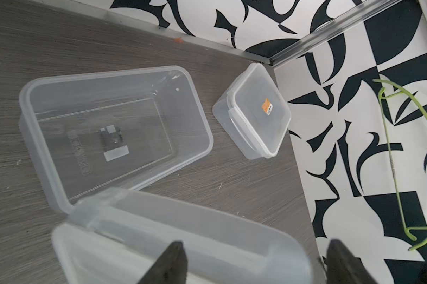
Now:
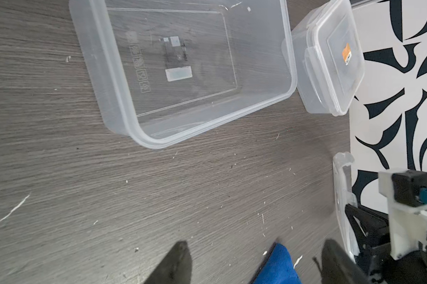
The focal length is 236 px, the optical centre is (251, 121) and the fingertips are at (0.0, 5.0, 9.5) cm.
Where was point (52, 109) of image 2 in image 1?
[5, 203]
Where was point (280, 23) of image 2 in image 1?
[194, 100]
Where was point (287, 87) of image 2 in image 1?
[207, 145]
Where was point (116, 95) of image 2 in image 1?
[50, 184]
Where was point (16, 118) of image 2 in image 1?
out of view
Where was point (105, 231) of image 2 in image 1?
out of view
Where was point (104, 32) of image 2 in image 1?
[39, 144]
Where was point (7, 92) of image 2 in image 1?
out of view
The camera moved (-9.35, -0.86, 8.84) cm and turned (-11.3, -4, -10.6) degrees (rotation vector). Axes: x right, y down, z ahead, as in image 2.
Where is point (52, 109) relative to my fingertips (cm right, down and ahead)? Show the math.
Match in image 1: (5, 203)
Lens distortion: small
With the camera's turn undone = (5, 203) rotated by (11.3, 4, 10.6) degrees = (37, 110)
Disparity in x = 37 - 52 = -15 px
Pixels from centre = 37 - 251 = -214 px
Depth = (focal length * move right - pixels from centre * move ahead) / disparity = (236 * (-9.35) - (-214) * 8.84) / (-15) = (-2206.6 - (-1891.76)) / (-15) = -314.84 / (-15) = 21.0 cm
Right of the camera = (x - centre x) * depth / focal length = (52 - 251) * 21.0 / 236 = -17.7 cm
Down from the camera = (y - centre y) * depth / focal length = (109 - 121) * 21.0 / 236 = -1.1 cm
Offset = (right, down, depth) - fingertips = (-17.7, -1.1, 21.0) - (0.0, 5.0, 9.5) = (-17.7, -6.1, 11.5) cm
Is that point where the fingertips would close? no
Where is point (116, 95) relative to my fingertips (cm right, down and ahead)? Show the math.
Match in image 1: (50, 184)
Lens distortion: small
With the camera's turn undone = (50, 184) rotated by (11.3, 4, 10.6) degrees = (76, 101)
Disparity in x = 76 - 116 = -40 px
Pixels from centre = 76 - 251 = -175 px
Depth = (focal length * move right - pixels from centre * move ahead) / disparity = (236 * (-9.35) - (-175) * 8.84) / (-40) = (-2206.6 - (-1547)) / (-40) = -659.6 / (-40) = 16.5 cm
Right of the camera = (x - centre x) * depth / focal length = (116 - 251) * 16.5 / 236 = -9.4 cm
Down from the camera = (y - centre y) * depth / focal length = (95 - 121) * 16.5 / 236 = -1.8 cm
Offset = (right, down, depth) - fingertips = (-9.4, -1.8, 16.5) - (0.0, 5.0, 9.5) = (-9.4, -6.8, 7.0) cm
Is that point where the fingertips would close? no
